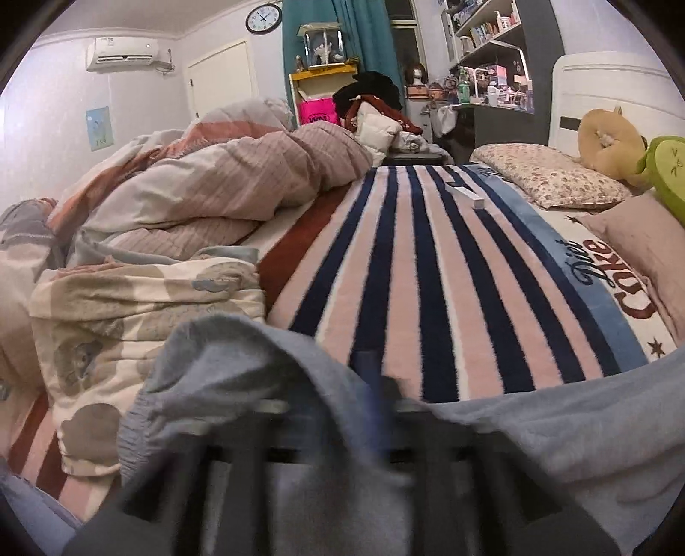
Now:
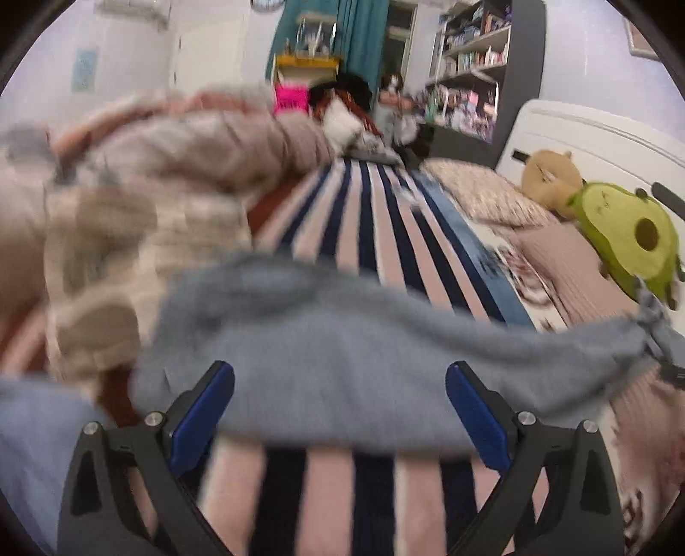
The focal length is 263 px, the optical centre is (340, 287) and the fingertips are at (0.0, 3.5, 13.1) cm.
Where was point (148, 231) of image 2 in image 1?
[129, 312]
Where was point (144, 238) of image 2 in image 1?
[126, 320]
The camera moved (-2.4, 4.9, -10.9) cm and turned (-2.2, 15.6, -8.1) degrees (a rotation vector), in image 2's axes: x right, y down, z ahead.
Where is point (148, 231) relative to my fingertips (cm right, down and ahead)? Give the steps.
Same point in image 1: (129, 312)
Lens distortion: too large to triangulate
Depth by eye ≈ 23.5 cm
Right of the camera ≈ -21.7 cm
Down from the camera ≈ -6.4 cm
From the fingertips = (right, down, depth) - fingertips = (-21.7, -6.4, 23.5) - (0.0, 3.5, 13.1) = (-21.7, -9.9, 10.4) cm
Between the fingers? no
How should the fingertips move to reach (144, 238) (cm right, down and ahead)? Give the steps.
Same point in image 1: (126, 320)
Lens distortion: too large to triangulate
Depth by eye ≈ 23.1 cm
Right of the camera ≈ -21.9 cm
Down from the camera ≈ -5.6 cm
From the fingertips = (right, down, depth) - fingertips = (-21.9, -5.6, 23.1) - (0.0, 3.5, 13.1) = (-21.9, -9.1, 10.0) cm
Between the fingers? no
